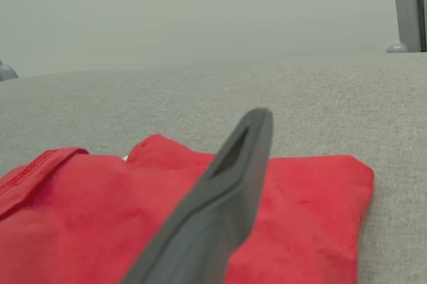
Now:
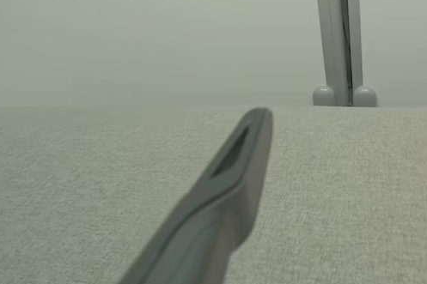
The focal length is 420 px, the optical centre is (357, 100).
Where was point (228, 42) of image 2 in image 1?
[305, 4]
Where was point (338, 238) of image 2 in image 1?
out of view
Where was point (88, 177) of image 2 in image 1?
[213, 111]
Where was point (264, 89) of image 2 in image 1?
[339, 49]
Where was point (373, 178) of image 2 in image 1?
out of view
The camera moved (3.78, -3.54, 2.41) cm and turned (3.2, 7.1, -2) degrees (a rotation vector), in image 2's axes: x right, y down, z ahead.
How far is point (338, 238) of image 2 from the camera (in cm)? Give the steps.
In image 1: out of view, so can't triangulate
Depth by eye ≈ 25.4 cm
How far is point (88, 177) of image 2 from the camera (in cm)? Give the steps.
In image 1: (213, 111)
Lens distortion: small
With the camera's turn undone = (213, 111) rotated by (-3.2, -7.1, 2) degrees = (151, 129)
Parallax in x = 151 − 88 = 63 px
Pixels from centre = 151 − 357 = -206 px
Depth = (focal length × move right − pixels from centre × move ahead) ÷ parallax = (420 × 3.78 − (-206) × 2.41) ÷ 63 = (1587.6 − (-496.46)) ÷ 63 = 2084.06 ÷ 63 = 33.1 cm
